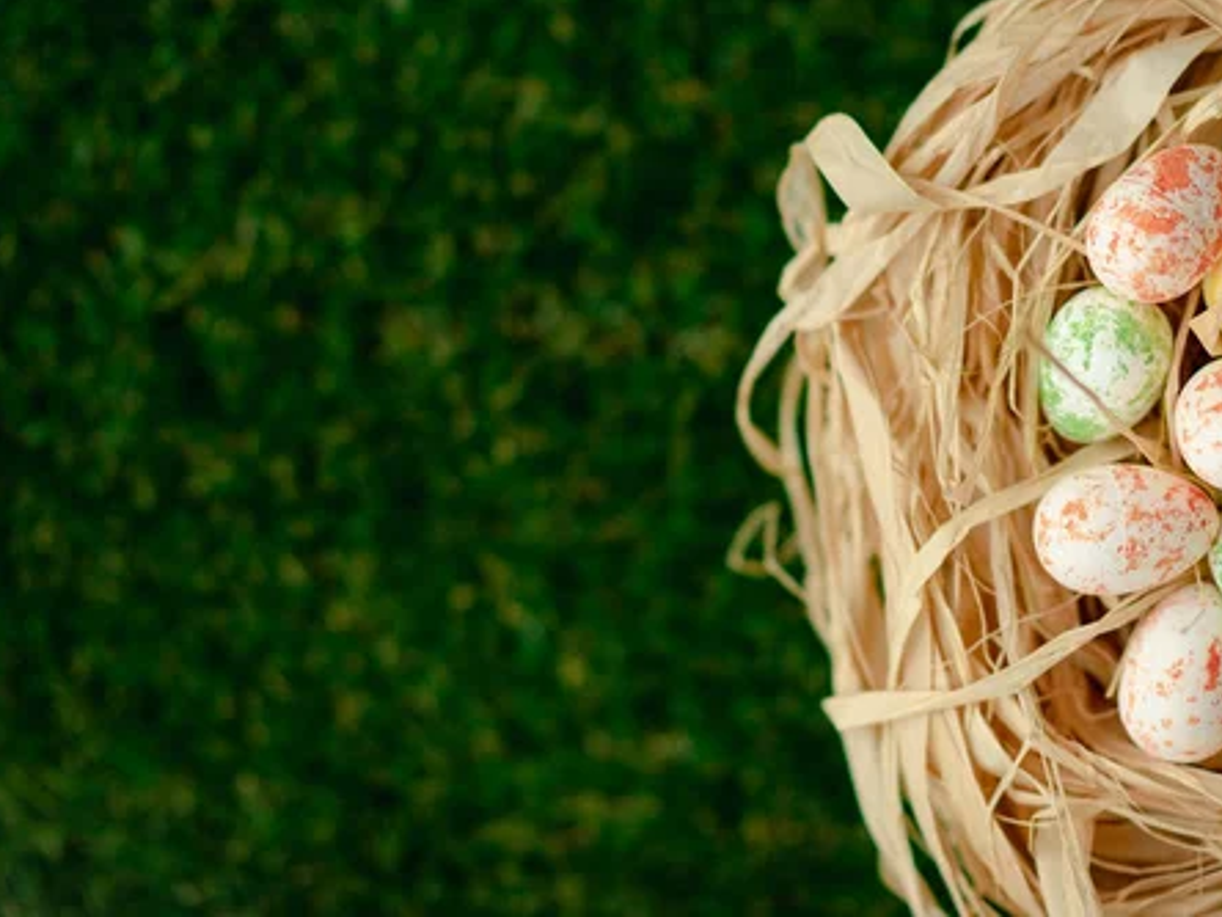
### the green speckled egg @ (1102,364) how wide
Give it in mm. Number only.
21

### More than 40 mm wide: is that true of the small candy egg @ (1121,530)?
No.

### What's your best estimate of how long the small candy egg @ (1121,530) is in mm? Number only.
30

